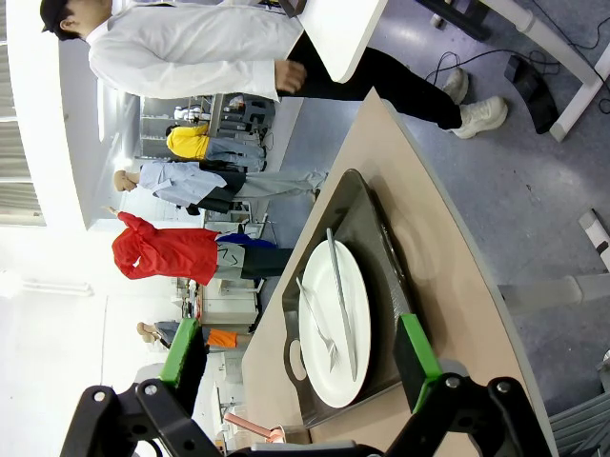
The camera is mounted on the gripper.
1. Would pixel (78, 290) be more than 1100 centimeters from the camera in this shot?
no
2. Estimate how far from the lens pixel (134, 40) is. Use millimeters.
around 744 millimeters
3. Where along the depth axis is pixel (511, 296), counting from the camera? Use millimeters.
around 485 millimeters
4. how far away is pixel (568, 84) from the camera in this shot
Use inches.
around 33.1 inches
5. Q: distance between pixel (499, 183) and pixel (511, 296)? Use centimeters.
around 84.6 centimeters
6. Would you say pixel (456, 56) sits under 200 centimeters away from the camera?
yes
